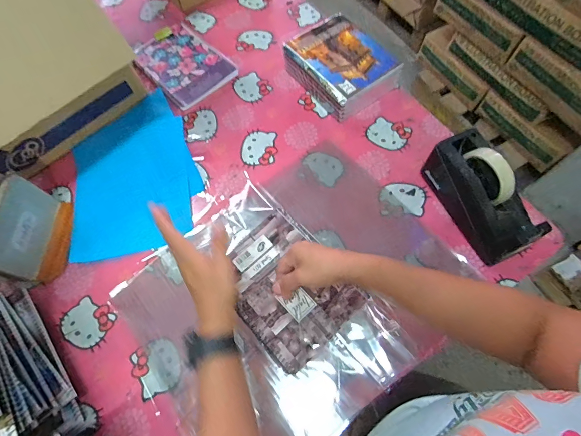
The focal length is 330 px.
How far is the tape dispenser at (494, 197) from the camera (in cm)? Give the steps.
Opposite edges: (444, 139), (521, 251)
Physical size ≈ 21.5 cm
Size in pixels = √((521 − 444)² + (251 − 139)²) = 136 px
Depth = focal length × physical size ÷ size in pixels = 330 × 21.5 ÷ 136 = 52.2 cm
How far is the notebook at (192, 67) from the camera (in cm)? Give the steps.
Opposite edges: (160, 30), (217, 90)
Physical size ≈ 18.7 cm
Size in pixels = √((217 − 160)² + (90 − 30)²) = 83 px
Depth = focal length × physical size ÷ size in pixels = 330 × 18.7 ÷ 83 = 74.3 cm
